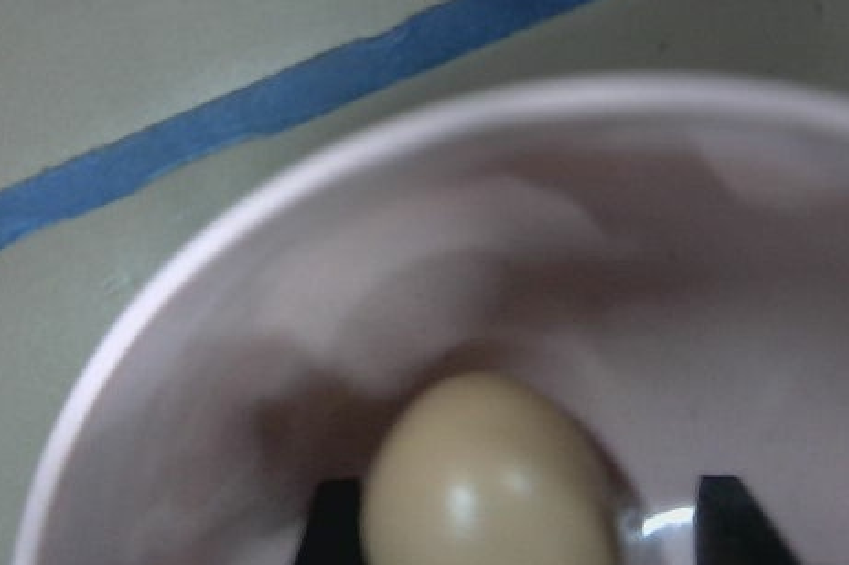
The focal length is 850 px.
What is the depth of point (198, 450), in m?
0.154
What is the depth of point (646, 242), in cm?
15.1
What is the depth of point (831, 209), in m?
0.150
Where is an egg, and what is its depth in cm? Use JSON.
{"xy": [489, 534], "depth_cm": 12.7}
